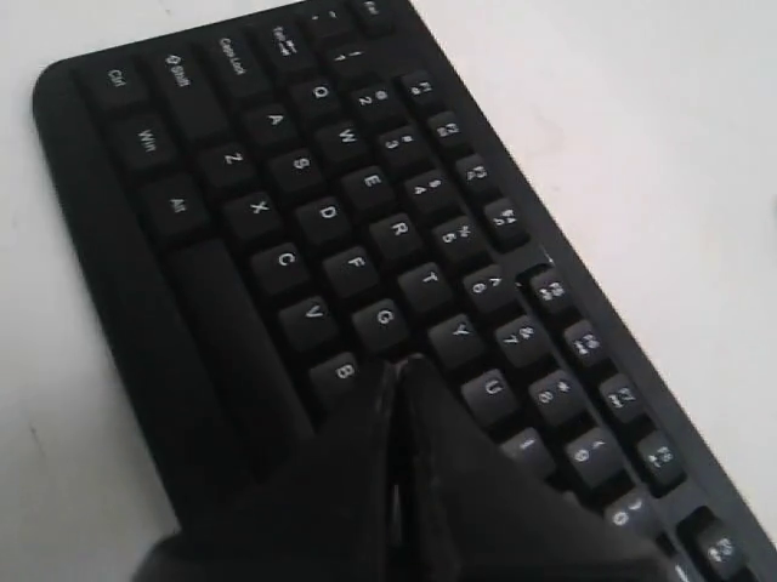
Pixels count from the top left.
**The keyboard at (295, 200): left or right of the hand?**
Left

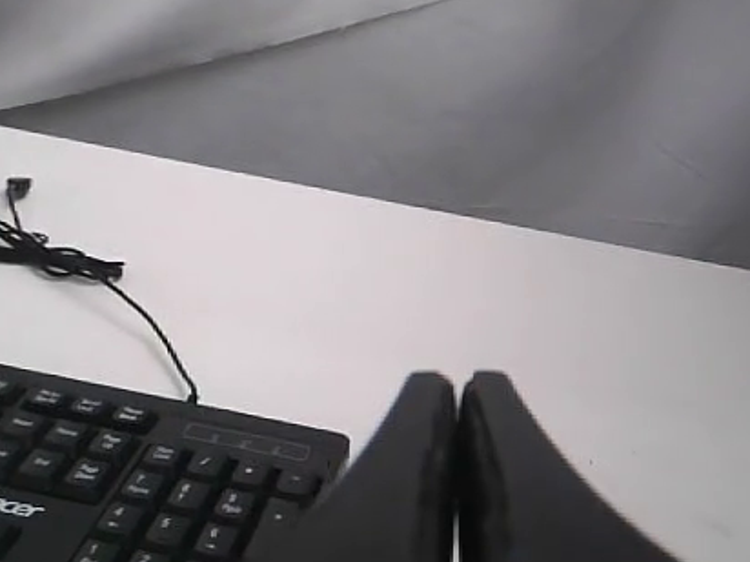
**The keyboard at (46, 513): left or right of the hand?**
Left

